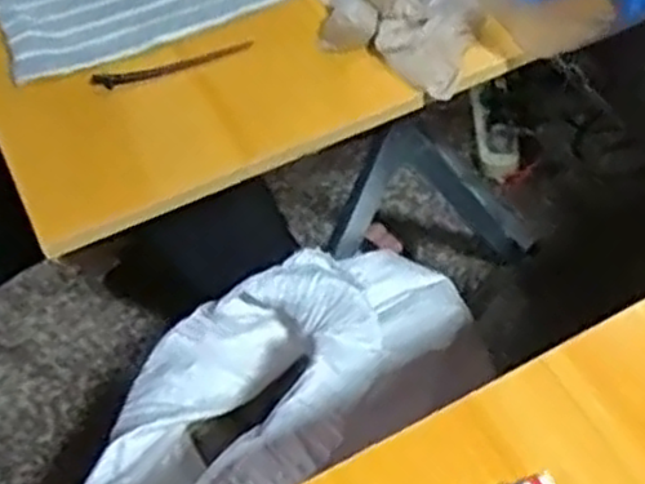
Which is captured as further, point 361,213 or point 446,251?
point 446,251

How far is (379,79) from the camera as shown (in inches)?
23.84

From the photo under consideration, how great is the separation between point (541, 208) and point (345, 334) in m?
0.54

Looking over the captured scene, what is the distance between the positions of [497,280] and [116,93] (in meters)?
0.71

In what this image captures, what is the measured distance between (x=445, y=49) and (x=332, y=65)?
0.257 ft

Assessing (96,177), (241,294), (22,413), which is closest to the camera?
(96,177)

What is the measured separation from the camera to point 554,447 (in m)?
0.46

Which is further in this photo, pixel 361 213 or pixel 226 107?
pixel 361 213

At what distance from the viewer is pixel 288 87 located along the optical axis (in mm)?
601

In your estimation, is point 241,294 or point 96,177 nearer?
point 96,177

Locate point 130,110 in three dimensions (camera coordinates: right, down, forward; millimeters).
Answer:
(-124, -88, 619)

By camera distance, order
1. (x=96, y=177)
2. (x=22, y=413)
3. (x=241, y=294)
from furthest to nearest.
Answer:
(x=22, y=413)
(x=241, y=294)
(x=96, y=177)

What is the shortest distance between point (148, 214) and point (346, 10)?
0.639 ft

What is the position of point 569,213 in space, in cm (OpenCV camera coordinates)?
(34.0, -3.9, 120.0)

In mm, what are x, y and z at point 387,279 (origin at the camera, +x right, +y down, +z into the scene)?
(67, 37, 902)

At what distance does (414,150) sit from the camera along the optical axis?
893 mm

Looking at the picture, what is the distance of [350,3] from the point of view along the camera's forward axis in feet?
2.04

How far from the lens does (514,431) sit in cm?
46.6

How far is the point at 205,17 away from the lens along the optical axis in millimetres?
660

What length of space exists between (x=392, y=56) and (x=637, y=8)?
0.621ft

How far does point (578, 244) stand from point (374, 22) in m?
0.66

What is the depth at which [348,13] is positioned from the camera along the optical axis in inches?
24.04

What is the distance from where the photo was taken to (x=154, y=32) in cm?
66.1
